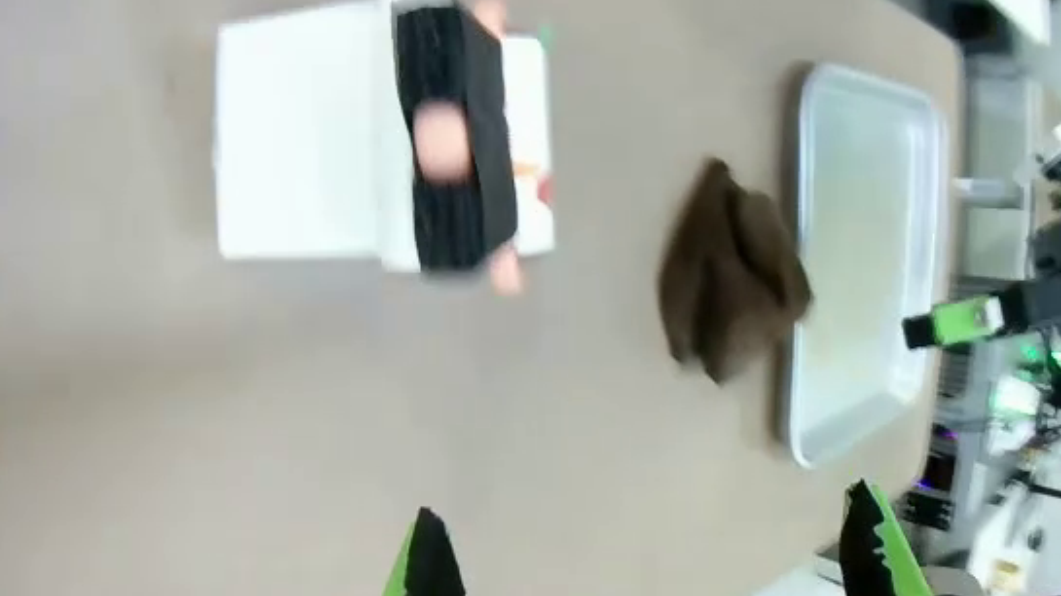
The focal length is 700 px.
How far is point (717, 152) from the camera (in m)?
0.496
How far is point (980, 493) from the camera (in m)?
1.889
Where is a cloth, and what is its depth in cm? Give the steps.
Pixel: (736, 289)
Endpoints: (692, 357), (774, 202)
Apparent size = √((774 - 692)² + (357 - 202)²) = 175 px
Actual size ≈ 12.5 cm
Distance = focal length · actual size / apparent size = 700 · 12.5 / 175 = 50.0 cm
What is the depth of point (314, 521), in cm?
32.6
